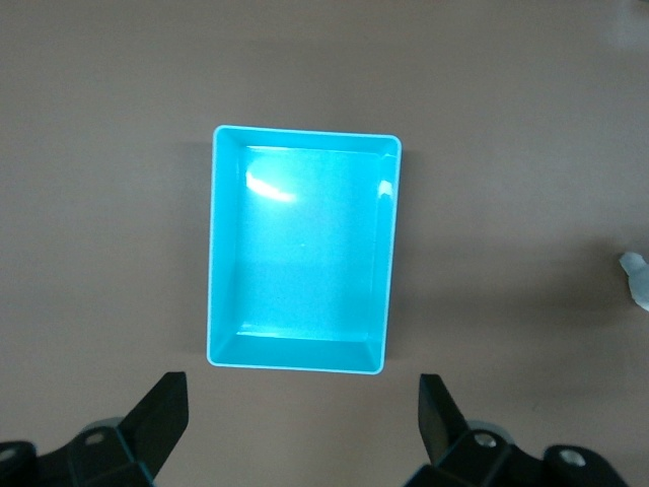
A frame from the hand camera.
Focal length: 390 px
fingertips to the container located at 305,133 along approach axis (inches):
13.9
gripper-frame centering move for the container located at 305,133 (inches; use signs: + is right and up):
-0.7, 7.0
